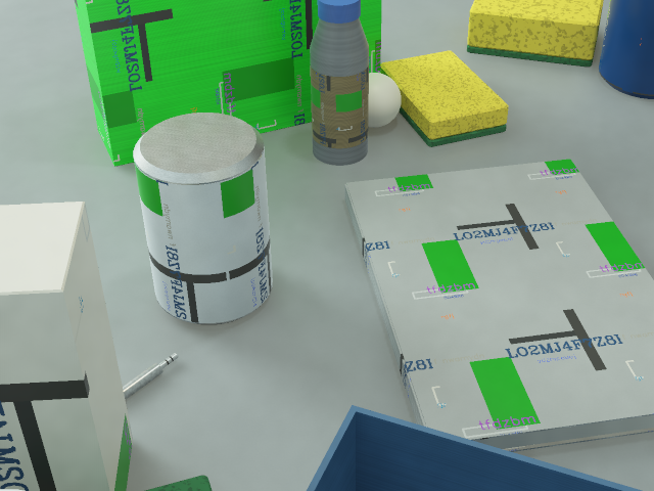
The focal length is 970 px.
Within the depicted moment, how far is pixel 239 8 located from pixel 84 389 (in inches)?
14.73

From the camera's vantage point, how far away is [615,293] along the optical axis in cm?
58.8

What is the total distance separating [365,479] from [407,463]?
2.7 centimetres

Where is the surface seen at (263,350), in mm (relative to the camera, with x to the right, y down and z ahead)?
(-38, 62, 574)

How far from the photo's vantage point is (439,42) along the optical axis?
89.4 centimetres

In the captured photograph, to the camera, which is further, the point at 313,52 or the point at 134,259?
the point at 313,52

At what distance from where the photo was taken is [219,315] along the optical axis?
58.3cm

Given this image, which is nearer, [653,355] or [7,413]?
[7,413]

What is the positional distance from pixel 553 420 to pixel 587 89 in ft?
1.302

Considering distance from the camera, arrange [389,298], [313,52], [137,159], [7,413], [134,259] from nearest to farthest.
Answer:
[7,413] < [137,159] < [389,298] < [134,259] < [313,52]

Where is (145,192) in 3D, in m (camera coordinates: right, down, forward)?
(-0.102, -0.030, 0.545)

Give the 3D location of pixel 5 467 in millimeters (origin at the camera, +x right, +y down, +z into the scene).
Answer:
(-145, 100, 437)

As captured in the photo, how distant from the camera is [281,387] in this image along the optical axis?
549 millimetres

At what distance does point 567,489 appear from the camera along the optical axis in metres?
0.395

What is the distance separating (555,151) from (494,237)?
0.143 m

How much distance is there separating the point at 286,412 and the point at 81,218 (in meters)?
0.177

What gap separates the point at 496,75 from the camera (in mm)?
842

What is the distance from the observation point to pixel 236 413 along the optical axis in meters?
0.534

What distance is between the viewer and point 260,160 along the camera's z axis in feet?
1.790

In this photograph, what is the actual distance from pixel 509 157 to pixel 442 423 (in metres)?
0.292

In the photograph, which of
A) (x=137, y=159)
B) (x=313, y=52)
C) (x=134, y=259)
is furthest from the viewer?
(x=313, y=52)

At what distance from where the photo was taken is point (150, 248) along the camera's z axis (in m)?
0.574

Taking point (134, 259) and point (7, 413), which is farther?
point (134, 259)
